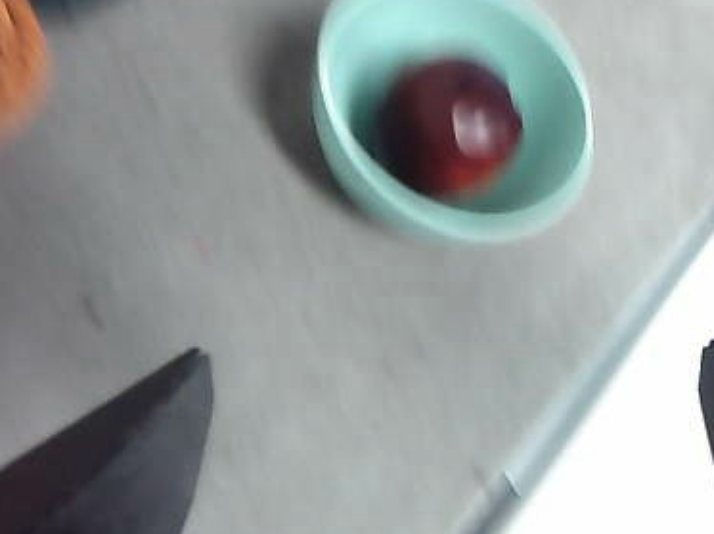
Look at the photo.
Distance from the claw tips to the bowl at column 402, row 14 is estimated at 27.5 cm.
Distance from the claw tips to the red-and-yellow apple-like fruit is estimated at 22.6 cm.
